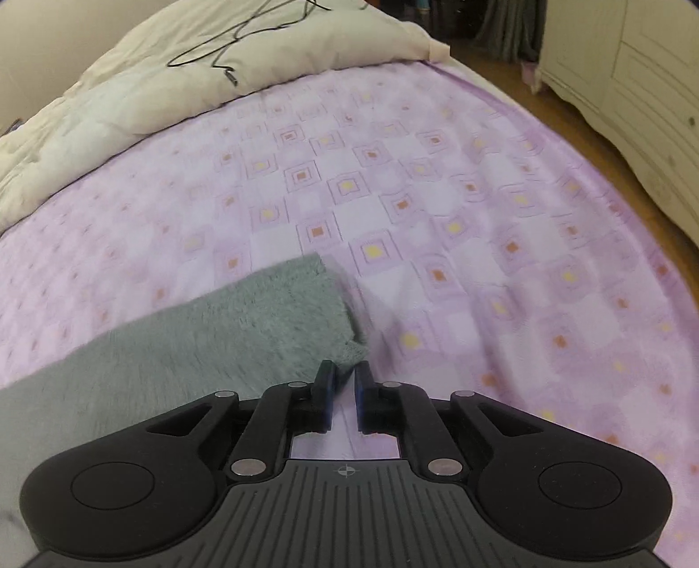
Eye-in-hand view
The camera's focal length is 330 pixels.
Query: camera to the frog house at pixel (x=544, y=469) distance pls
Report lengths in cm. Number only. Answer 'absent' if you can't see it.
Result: absent
Query: Locate the cream duvet with one point. Answer 'absent' if you can't see it.
Result: (x=193, y=76)
